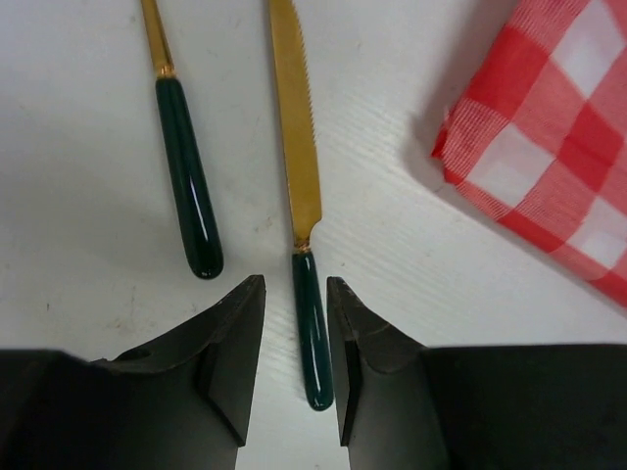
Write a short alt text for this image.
Black gripper jaws over green-handled gold cutlery beside a checkered cloth.
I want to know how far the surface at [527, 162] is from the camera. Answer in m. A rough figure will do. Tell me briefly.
Somewhere near 0.16m.
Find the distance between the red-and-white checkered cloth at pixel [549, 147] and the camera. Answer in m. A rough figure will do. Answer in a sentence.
The depth is 0.16m.
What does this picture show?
A black gripper is positioned over a gold knife with a dark green handle on a white surface, with a similar-handled utensil to its left and a red-and-white checkered cloth at the upper right.
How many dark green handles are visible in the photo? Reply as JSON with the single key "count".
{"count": 2}
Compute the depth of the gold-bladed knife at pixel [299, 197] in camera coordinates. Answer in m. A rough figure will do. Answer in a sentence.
I'd say 0.17m.
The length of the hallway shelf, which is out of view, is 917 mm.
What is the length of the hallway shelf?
917 mm
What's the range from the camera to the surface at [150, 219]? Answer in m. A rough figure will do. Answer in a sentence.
It's roughly 0.16m from the lens.
